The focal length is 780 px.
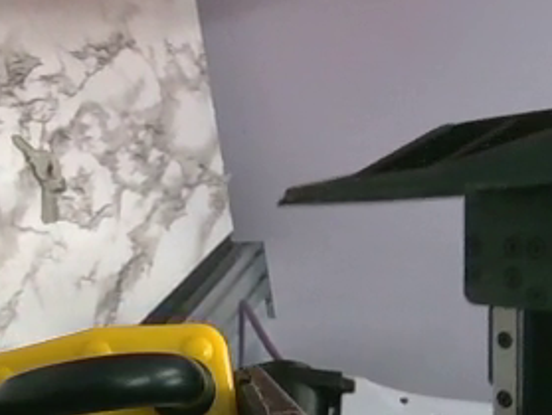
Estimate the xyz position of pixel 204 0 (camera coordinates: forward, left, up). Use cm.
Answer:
(78.9, 7.3, 20.4)

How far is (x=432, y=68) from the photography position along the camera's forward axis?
754 millimetres

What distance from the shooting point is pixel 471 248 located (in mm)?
268

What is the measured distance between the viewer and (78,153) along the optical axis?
518 mm

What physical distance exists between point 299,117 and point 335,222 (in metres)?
0.116

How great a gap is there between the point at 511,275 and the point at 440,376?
0.625 m

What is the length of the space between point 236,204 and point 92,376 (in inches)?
28.65

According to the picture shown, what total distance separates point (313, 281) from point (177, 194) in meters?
0.243

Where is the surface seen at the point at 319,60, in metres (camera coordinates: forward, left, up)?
(0.777, -0.038, 0.140)

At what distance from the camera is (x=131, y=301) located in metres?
0.576

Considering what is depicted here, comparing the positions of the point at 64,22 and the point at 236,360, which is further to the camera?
the point at 236,360

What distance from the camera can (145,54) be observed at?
2.075 feet

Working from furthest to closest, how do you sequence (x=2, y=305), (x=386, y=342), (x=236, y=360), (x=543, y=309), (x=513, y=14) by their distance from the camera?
(x=386, y=342), (x=236, y=360), (x=513, y=14), (x=2, y=305), (x=543, y=309)

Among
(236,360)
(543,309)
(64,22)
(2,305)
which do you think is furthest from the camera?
(236,360)

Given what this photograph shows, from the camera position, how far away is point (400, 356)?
2.819 feet

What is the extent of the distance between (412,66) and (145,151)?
0.278 metres

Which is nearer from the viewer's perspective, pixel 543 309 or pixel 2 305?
pixel 543 309

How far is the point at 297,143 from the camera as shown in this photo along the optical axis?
2.641 ft

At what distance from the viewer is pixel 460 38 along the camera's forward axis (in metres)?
0.741

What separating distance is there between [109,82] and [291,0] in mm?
261

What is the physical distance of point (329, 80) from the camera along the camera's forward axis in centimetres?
78.1

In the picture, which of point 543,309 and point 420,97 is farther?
point 420,97

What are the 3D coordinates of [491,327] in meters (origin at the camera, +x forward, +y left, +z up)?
(0.273, -0.072, -0.041)
